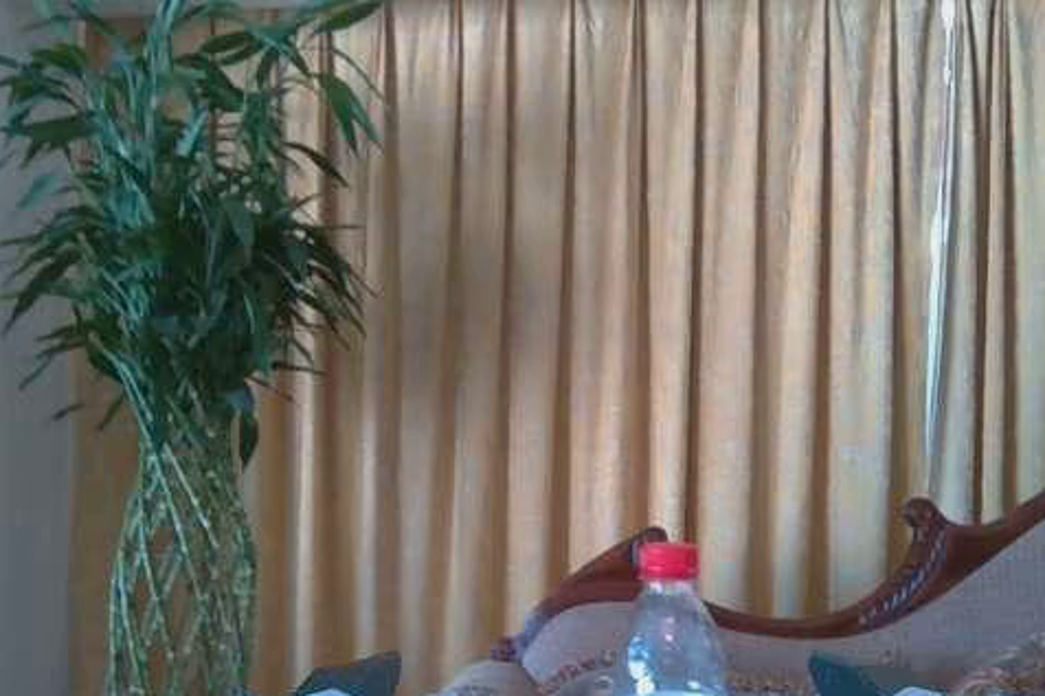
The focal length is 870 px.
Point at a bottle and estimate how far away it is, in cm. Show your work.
Position in the image: (672, 646)
Edges: (628, 644), (721, 644)
Size in the image = 721 - 628 = 93 px
Actual size: about 5.2 cm
Distance from the camera = focal length * actual size / size in the image = 870 * 5.2 / 93 = 48.6 cm
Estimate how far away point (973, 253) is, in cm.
229.4
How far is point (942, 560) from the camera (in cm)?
181.1
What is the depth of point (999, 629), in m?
1.704
